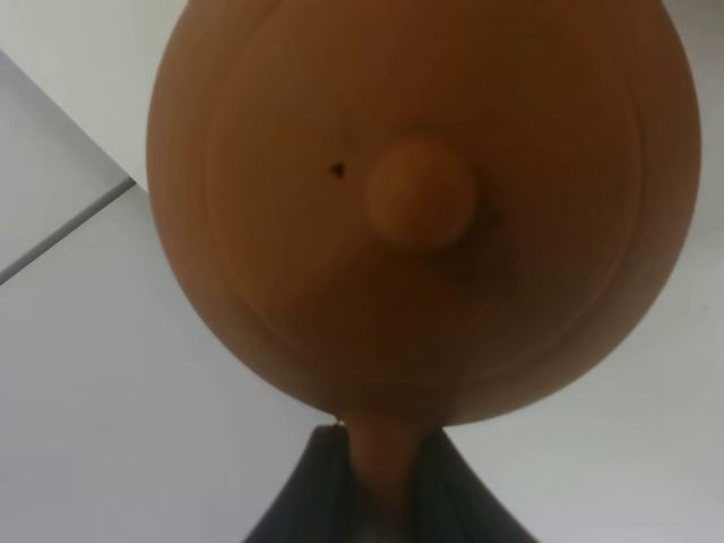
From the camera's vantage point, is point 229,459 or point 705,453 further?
point 229,459

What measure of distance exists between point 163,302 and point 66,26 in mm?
119

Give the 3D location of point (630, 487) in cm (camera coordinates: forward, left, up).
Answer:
(27.7, -10.8, -8.7)

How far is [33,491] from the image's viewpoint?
28.7 cm

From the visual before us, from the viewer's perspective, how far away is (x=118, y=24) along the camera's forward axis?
23.6 cm

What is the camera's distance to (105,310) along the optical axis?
0.975 ft

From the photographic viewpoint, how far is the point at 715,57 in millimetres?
148

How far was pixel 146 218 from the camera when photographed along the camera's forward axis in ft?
0.998

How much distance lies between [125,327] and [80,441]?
0.051 meters

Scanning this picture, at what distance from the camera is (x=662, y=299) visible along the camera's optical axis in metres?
0.203

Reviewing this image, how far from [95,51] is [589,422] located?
9.02 inches

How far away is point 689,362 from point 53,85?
0.840ft

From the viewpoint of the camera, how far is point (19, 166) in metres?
0.288

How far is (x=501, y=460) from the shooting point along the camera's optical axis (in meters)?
0.318

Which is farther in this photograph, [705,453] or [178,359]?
[178,359]

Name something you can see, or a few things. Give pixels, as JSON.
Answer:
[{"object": "brown teapot", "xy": [419, 204]}]

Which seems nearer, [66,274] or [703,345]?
[703,345]

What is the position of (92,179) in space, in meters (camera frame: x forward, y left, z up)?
(0.297, 0.115, 0.038)
